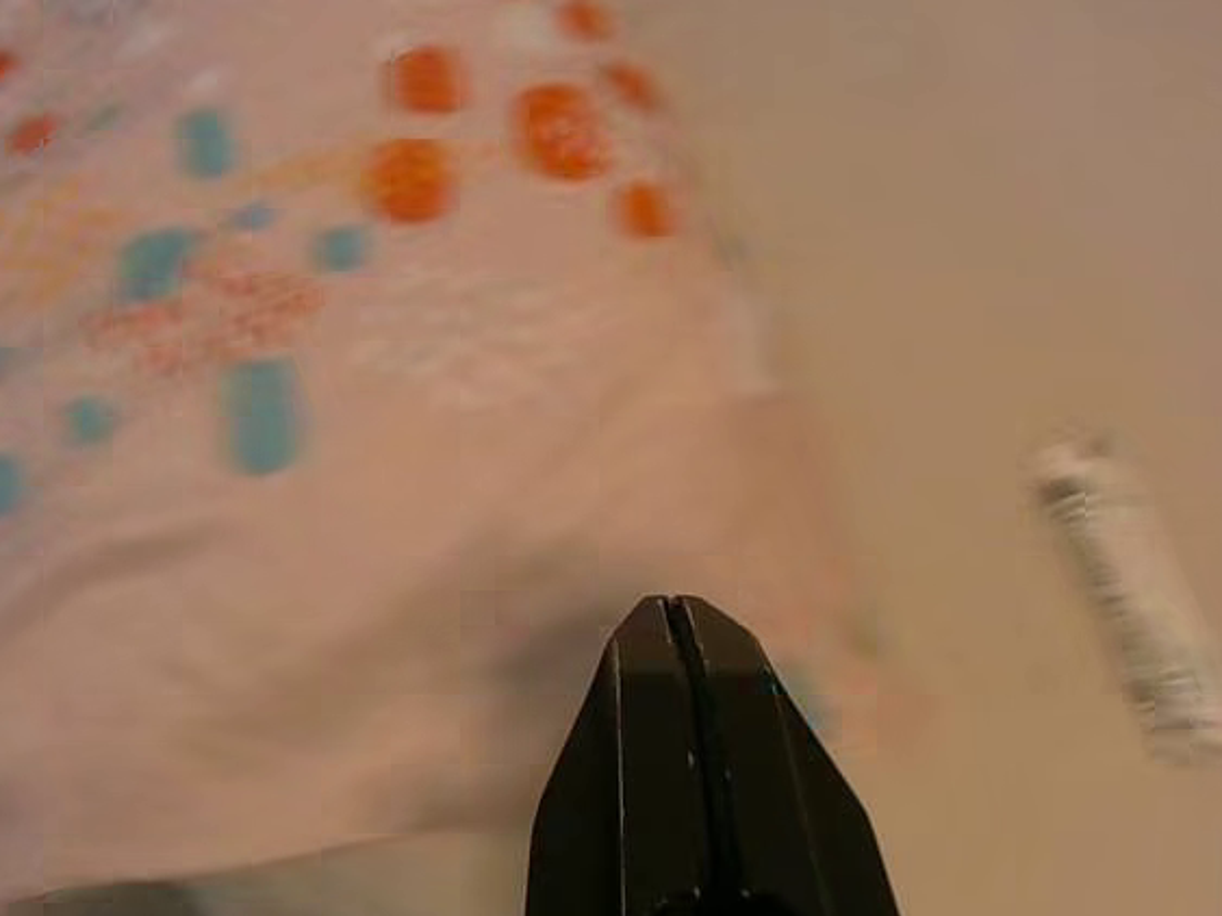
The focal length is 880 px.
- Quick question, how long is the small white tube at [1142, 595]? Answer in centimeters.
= 15.3
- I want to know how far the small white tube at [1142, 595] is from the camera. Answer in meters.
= 0.386
